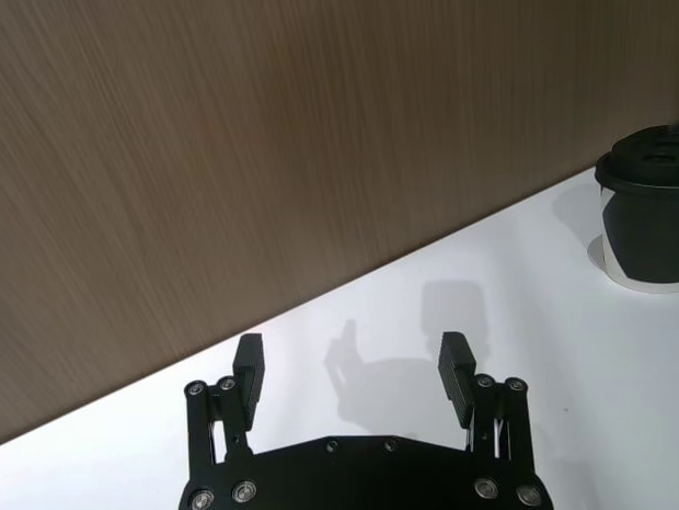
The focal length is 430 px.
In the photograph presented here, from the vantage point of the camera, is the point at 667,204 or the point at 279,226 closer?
the point at 667,204

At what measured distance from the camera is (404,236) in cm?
44.3

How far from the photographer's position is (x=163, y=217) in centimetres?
31.8

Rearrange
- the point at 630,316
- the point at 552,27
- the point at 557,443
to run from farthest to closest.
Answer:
1. the point at 552,27
2. the point at 630,316
3. the point at 557,443

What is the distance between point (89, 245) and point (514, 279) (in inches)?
13.37

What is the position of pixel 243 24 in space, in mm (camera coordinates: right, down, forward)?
(-67, -161, 300)

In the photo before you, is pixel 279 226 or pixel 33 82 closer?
pixel 33 82

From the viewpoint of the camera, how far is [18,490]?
0.907 feet

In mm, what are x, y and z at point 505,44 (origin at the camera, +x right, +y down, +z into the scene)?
(159, -202, 414)

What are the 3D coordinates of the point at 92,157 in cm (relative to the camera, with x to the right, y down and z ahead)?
(-16.3, -6.4, 28.2)

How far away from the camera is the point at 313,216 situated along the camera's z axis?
1.252 feet

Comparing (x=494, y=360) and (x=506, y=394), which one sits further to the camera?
(x=494, y=360)

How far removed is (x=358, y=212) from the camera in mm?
404

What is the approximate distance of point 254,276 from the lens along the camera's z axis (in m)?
0.375

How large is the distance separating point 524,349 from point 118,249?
300 millimetres

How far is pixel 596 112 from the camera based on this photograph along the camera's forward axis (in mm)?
511

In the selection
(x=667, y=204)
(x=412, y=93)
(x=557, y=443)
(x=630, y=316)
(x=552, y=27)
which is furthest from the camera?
(x=552, y=27)

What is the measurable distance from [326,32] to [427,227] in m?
0.215

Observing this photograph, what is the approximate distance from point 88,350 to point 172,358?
6.5 centimetres

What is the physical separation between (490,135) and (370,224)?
0.527 ft

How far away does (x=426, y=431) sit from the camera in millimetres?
260

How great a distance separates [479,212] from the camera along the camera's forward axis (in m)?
0.484

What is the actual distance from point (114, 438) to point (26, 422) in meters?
0.086
